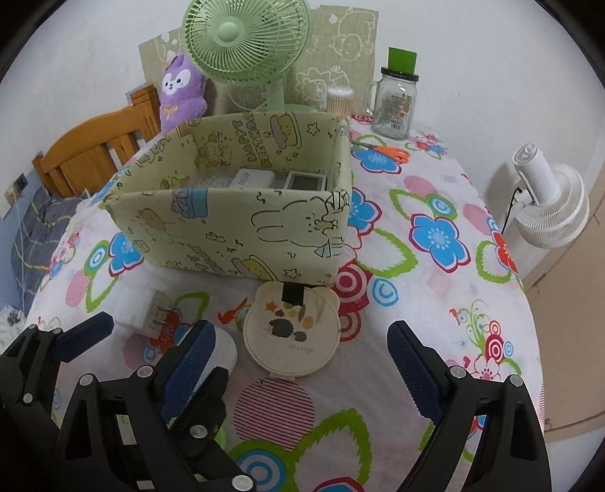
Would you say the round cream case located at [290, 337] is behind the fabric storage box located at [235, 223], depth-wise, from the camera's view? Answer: yes
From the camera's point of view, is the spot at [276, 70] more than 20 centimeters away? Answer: yes
